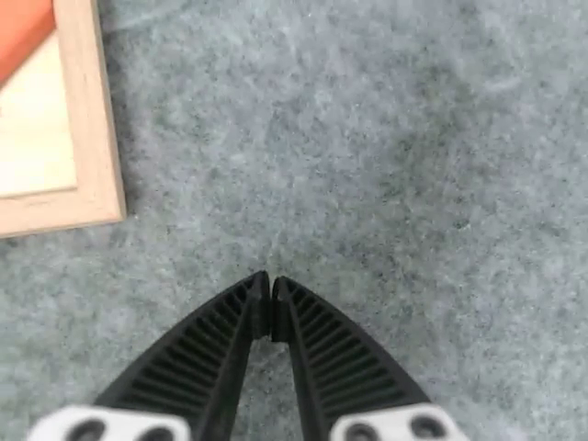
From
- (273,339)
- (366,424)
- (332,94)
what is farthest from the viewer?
(332,94)

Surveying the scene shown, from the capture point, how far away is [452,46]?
0.154 meters

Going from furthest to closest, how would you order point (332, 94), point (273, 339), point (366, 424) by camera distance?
point (332, 94) → point (273, 339) → point (366, 424)

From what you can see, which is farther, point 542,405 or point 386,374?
point 542,405

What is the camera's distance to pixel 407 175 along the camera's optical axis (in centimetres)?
14.8

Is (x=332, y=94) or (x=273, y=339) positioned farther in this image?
(x=332, y=94)

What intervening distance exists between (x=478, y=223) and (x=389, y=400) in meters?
0.092

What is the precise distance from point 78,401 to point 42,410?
0.010 metres

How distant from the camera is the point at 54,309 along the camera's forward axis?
127 mm

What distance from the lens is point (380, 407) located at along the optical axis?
8.0cm

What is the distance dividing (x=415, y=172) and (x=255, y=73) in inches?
2.58

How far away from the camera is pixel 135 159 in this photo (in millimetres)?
133

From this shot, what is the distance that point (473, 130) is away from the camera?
0.504ft

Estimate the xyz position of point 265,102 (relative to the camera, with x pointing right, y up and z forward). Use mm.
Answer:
(-9, 38, 141)

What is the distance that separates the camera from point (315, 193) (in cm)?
14.2

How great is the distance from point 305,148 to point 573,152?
0.105 m

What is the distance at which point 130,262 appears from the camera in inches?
5.17

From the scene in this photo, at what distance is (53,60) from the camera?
0.127 metres

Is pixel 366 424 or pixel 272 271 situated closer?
pixel 366 424

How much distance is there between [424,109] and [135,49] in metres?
0.100

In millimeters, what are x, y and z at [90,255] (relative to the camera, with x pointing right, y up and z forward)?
(-62, -12, 129)

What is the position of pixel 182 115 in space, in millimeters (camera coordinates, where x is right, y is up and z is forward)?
(-35, 33, 136)
